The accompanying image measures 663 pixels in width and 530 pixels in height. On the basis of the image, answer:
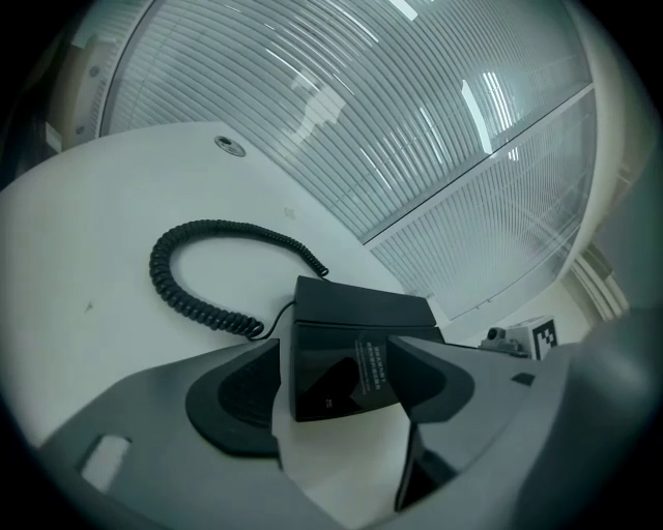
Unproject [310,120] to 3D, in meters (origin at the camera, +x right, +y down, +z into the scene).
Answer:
(-0.051, -0.328, 0.279)

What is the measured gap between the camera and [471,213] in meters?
0.44

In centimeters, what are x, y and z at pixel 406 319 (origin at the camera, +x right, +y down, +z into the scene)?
(8.5, 6.3, 16.4)

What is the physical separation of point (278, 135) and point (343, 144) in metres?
0.16

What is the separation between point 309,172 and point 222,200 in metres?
0.28

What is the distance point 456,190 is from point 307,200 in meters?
0.46

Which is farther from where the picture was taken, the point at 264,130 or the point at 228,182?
the point at 264,130

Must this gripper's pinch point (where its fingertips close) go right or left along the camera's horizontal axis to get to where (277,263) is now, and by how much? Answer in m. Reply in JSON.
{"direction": "left", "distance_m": 0.069}

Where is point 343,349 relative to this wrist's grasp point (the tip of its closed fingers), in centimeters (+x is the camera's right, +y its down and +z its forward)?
(0.1, 1.4, 0.6)

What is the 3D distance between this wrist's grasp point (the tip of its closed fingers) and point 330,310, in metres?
0.03

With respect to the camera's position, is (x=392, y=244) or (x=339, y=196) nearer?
(x=339, y=196)

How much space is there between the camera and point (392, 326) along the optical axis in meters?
0.15

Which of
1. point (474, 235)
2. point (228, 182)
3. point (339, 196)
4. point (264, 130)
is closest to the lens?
point (228, 182)

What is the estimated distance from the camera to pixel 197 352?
0.07m

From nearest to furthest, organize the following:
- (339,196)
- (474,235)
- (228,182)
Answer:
1. (228,182)
2. (339,196)
3. (474,235)

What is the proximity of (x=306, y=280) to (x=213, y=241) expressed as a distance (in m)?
0.09

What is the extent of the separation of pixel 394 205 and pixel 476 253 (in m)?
0.50

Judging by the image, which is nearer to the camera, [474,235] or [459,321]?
[474,235]

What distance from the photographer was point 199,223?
3.94 inches

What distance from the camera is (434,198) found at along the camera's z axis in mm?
387

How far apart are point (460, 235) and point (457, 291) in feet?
1.38

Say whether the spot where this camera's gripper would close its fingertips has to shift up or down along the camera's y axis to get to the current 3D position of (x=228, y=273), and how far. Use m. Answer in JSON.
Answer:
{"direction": "up", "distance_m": 0.046}

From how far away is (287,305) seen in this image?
0.460 feet

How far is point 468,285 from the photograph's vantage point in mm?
720

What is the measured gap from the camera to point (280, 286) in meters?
0.15

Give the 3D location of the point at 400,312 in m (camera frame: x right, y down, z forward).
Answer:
(0.079, 0.055, 0.169)

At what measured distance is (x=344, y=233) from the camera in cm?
40.2
